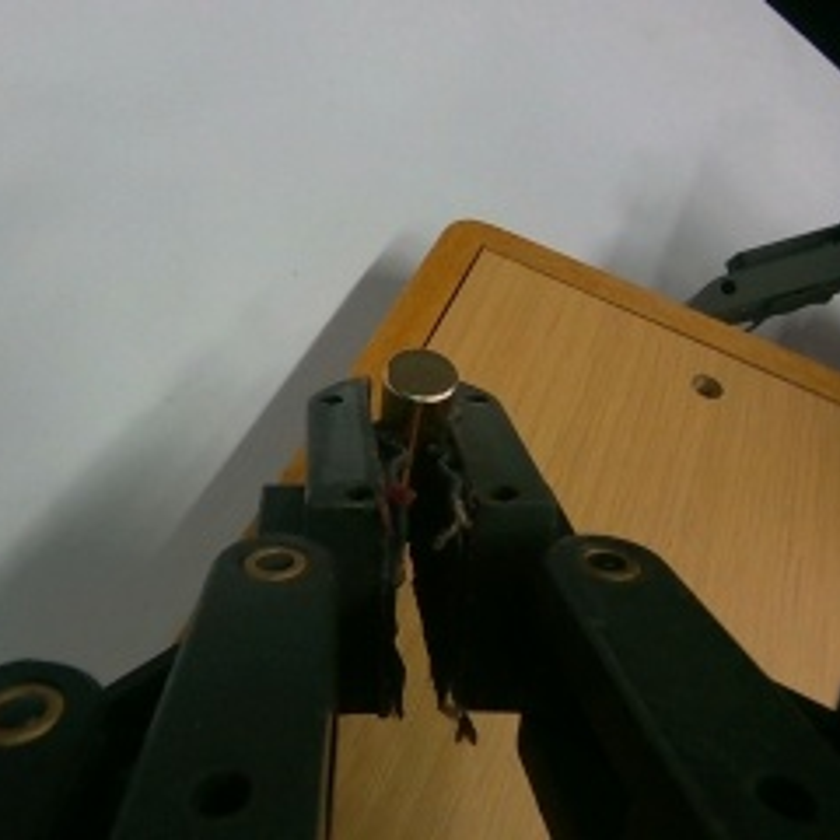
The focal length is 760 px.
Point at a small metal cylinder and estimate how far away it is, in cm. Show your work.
Pixel: (421, 372)
Edges: (400, 436), (431, 351)
Apparent size = sqrt((431 - 400)^2 + (436 - 351)^2) = 90 px
Real size ≈ 1.1 cm
Depth = focal length * real size / apparent size = 760 * 1.1 / 90 = 9.3 cm
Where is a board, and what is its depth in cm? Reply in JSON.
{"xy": [719, 526], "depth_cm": 11.6}
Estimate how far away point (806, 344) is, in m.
0.242
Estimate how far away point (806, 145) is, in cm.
30.9
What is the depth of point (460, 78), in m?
0.219
